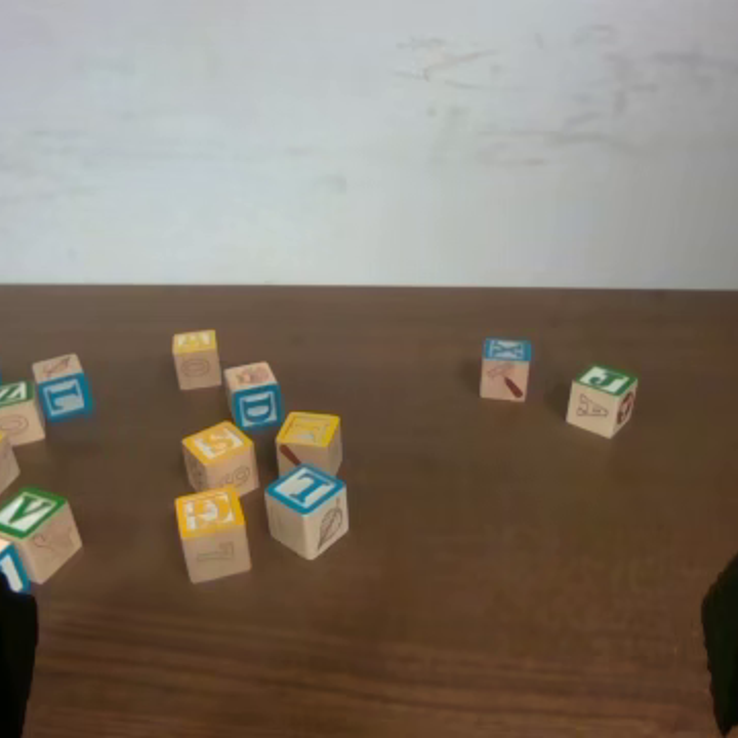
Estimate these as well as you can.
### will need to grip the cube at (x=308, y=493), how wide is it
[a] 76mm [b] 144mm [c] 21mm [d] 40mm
[d]

